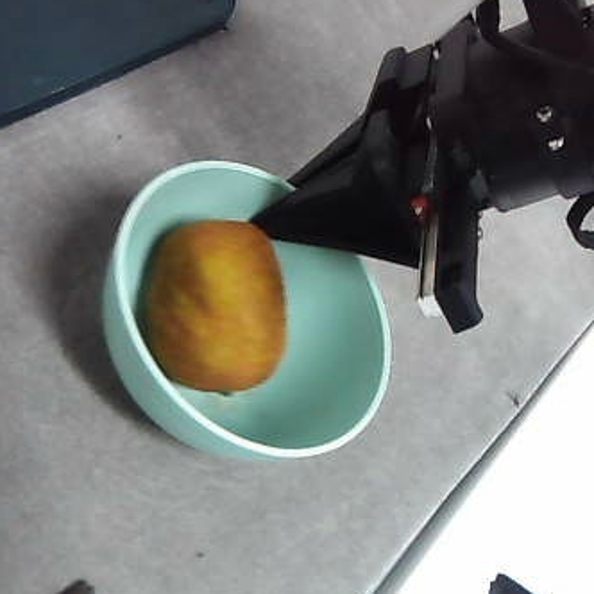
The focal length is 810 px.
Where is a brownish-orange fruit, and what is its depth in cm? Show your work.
Position in the image: (215, 288)
Opposite edges: (214, 220), (214, 390)
Size in the image = 390 − 220 = 170 px
True size ≈ 6.7 cm
Depth = focal length × true size / size in the image = 810 × 6.7 / 170 = 31.9 cm
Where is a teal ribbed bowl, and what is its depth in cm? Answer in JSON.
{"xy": [322, 396], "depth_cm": 33.4}
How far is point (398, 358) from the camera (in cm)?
40.7
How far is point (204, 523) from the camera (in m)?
0.325
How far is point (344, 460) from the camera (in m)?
0.370
